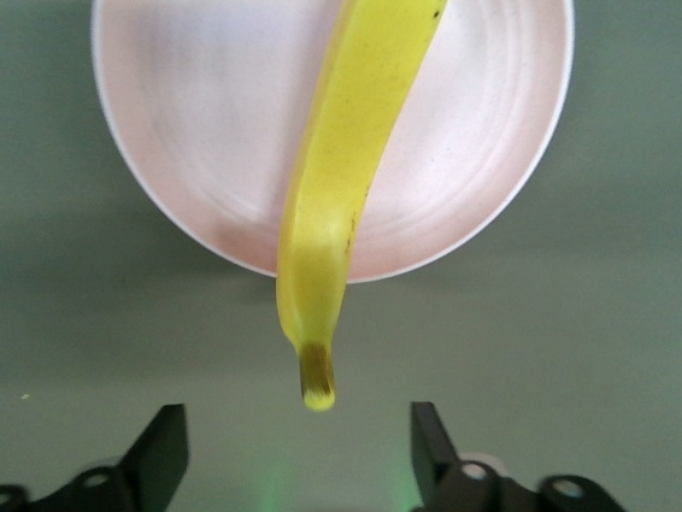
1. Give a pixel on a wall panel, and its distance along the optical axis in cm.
Wall panel not visible
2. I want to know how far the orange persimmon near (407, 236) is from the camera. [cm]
Not in frame
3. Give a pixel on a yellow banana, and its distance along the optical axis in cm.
(356, 164), 19.7 cm
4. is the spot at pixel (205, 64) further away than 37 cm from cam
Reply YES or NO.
NO
